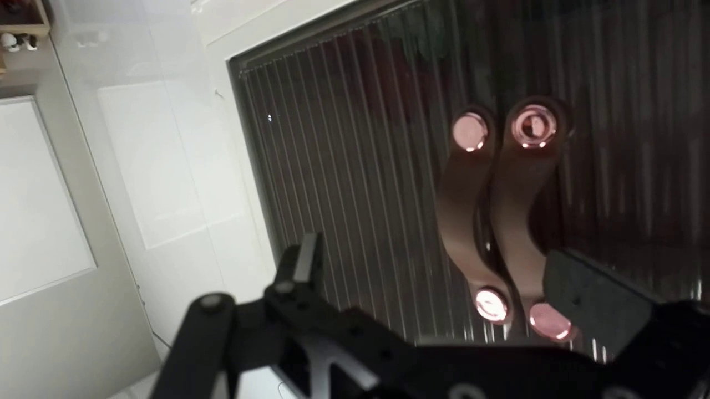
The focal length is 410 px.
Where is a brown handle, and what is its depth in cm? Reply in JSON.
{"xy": [474, 144], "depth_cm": 16.9}
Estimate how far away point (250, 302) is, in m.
0.118
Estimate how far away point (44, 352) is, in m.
1.957
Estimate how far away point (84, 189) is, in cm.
200.3
